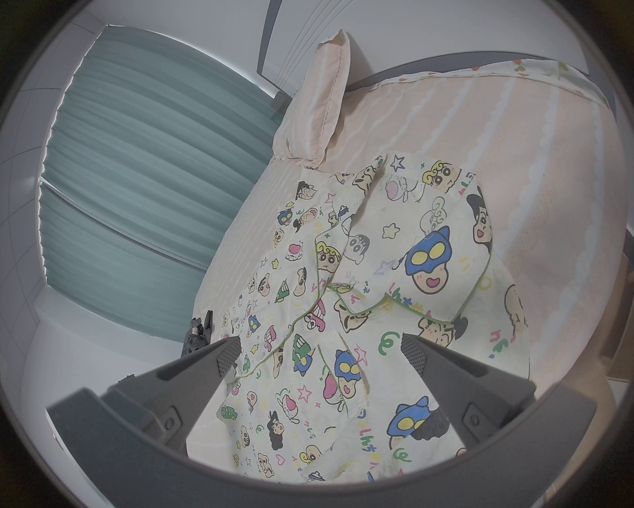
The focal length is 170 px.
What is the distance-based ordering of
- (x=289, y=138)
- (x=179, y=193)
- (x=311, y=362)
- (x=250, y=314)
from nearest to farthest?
1. (x=311, y=362)
2. (x=250, y=314)
3. (x=289, y=138)
4. (x=179, y=193)

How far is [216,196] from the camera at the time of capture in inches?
54.22

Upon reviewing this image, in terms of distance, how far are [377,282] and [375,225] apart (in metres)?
0.084

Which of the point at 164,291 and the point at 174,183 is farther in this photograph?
the point at 164,291

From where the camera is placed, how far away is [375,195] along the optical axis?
228 mm

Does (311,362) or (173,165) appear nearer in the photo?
(311,362)

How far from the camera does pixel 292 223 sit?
355 mm

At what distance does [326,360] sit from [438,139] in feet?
1.110

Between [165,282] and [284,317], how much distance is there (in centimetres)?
206.2

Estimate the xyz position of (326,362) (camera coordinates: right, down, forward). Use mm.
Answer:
(12, 129, 185)

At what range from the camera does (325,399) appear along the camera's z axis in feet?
0.538

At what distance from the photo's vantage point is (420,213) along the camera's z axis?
0.570ft

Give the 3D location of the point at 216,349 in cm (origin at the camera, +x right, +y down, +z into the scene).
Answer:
(-4.7, 4.4, 6.7)

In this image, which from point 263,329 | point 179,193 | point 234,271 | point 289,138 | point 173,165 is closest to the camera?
point 263,329

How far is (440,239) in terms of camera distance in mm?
121

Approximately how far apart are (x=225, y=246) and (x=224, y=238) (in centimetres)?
26.5

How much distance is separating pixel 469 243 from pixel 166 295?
243.6cm

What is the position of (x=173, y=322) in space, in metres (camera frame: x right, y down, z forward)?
(-1.905, 0.894, 1.770)

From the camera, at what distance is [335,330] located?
0.624 feet

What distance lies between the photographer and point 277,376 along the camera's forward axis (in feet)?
0.769

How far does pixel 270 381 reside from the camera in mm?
240

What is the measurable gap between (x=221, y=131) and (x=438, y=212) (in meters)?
1.677
